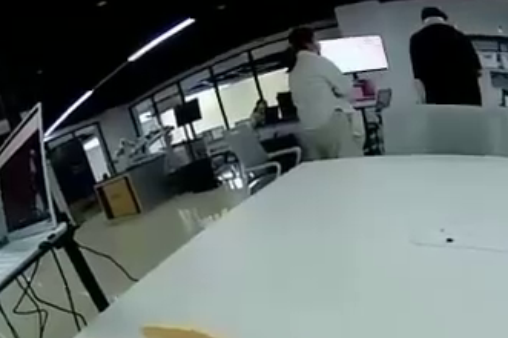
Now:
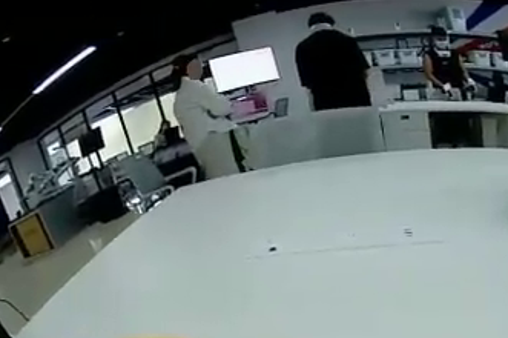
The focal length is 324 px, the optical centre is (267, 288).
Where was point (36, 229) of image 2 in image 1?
[123, 192]
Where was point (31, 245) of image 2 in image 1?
[117, 207]
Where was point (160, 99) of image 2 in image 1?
[258, 77]
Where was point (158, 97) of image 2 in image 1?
[257, 76]
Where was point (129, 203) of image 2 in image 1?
[221, 177]
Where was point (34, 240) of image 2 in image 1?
[121, 203]
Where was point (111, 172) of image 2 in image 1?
[205, 145]
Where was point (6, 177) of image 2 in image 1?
[95, 140]
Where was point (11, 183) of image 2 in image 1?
[99, 147]
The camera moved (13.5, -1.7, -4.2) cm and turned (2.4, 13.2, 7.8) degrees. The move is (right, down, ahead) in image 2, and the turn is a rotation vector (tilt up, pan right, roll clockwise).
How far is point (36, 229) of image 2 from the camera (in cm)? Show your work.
Same point in image 1: (123, 192)
Lens distortion: too large to triangulate
Estimated depth ≈ 365.9 cm
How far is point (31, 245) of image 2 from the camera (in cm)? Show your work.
Same point in image 1: (117, 207)
Lens distortion: too large to triangulate
Estimated depth ≈ 382.5 cm
